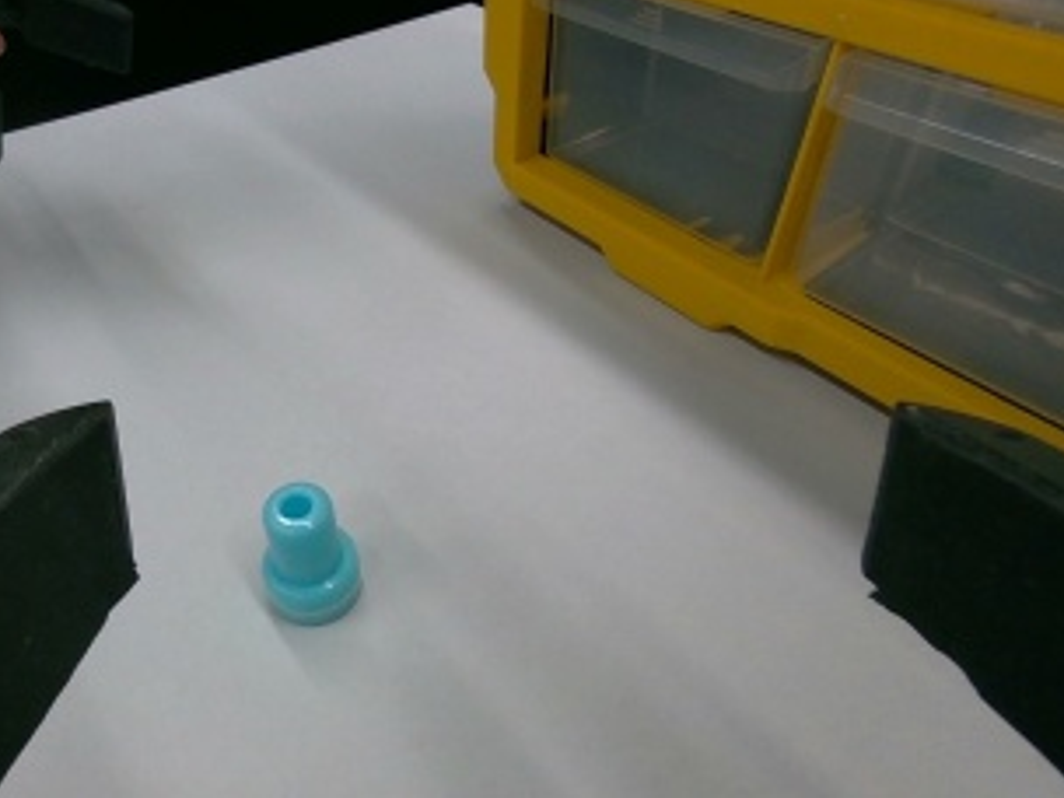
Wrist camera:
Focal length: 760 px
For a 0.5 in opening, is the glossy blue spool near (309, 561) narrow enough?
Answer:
no
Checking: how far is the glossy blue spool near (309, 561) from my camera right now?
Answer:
19.1 cm
